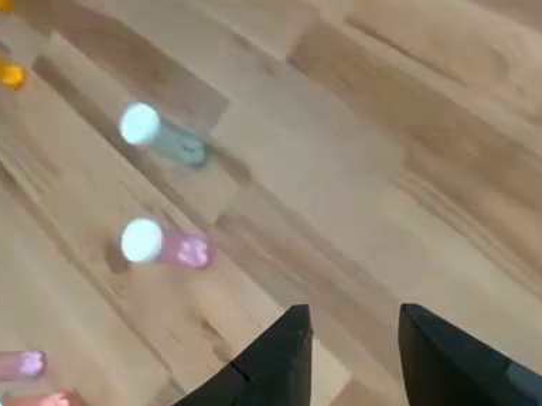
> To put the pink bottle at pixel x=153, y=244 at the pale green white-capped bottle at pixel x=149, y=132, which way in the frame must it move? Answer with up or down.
up
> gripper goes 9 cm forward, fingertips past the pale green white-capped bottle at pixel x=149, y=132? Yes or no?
No
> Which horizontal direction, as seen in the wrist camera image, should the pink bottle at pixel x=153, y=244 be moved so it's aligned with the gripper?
right
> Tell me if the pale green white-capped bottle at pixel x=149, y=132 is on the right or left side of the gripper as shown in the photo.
left
